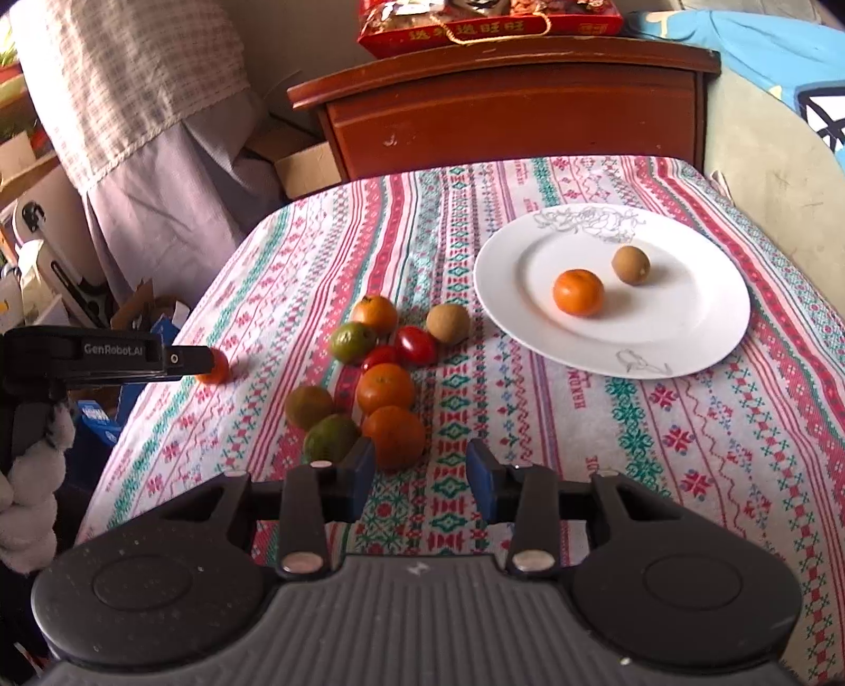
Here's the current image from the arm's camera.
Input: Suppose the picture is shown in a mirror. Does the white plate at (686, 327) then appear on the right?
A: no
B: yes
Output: A
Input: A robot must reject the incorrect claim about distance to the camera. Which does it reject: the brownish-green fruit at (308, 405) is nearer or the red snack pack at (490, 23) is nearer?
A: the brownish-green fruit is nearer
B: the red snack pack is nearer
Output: B
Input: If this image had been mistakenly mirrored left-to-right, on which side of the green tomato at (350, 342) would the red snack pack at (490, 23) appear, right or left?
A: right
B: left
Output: B
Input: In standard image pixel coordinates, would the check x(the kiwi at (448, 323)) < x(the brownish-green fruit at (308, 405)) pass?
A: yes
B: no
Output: B
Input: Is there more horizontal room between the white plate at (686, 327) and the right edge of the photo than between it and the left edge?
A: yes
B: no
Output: B
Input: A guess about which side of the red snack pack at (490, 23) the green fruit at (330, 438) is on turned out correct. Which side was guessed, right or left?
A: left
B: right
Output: A
